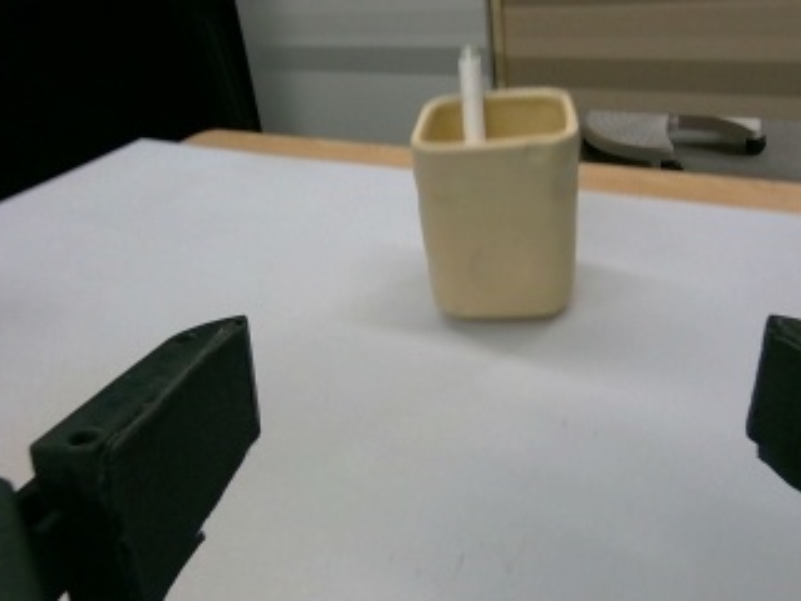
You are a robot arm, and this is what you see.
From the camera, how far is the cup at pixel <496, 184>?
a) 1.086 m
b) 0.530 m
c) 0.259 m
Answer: c)
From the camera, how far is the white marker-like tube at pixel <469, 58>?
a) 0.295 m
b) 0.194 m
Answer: a)
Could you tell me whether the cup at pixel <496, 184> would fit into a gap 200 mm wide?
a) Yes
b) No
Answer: a)
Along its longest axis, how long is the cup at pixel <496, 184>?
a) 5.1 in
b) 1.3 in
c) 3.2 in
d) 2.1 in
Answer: a)
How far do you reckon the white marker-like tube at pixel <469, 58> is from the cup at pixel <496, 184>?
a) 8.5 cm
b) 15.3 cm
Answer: a)
